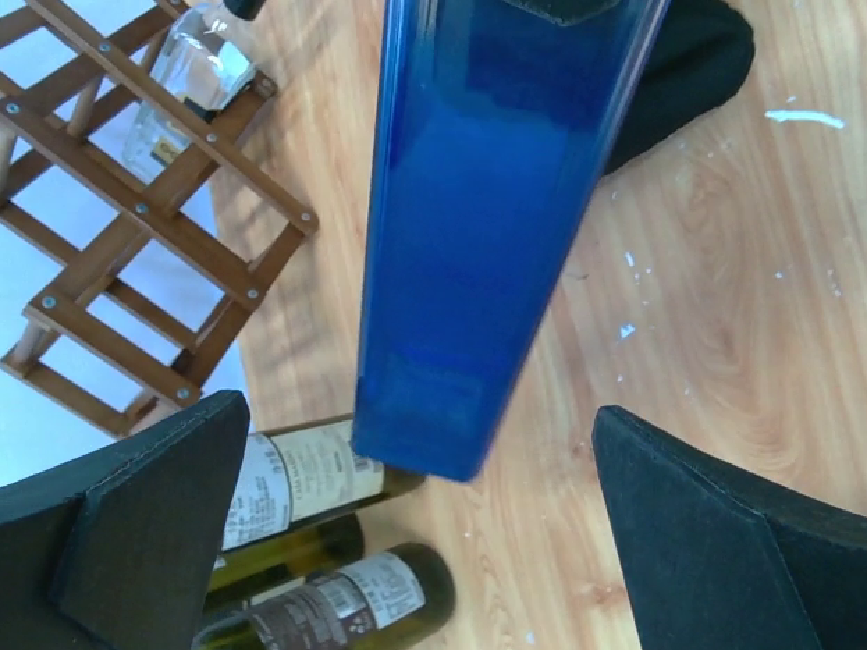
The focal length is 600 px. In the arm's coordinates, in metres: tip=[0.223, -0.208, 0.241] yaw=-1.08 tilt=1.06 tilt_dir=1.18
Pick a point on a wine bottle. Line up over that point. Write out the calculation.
Wine bottle: at (306, 480)
Spot straight below the gripper: (768, 338)
Offset right in the image: about -0.227 m
Offset up in the image: about -0.111 m
Image right, in the arm's axes = (cos(yaw), sin(yaw)) = (cos(-1.08), sin(-1.08)) = (0.471, -0.882)
Image up, in the arm's axes = (-sin(yaw), cos(yaw)) = (0.882, 0.471)
Move = offset right * image right + offset up * image up = -0.227 * (0.471, -0.882) + (-0.111) * (0.882, 0.471) = (-0.205, 0.148) m
Target = tip + move = (0.223, -0.208) + (-0.205, 0.148) = (0.018, -0.060) m
Length of the move = sqrt((-0.205)^2 + 0.148^2) = 0.253 m
Lined up before moving (within 0.02 m)? 0.253 >= 0.02, so no
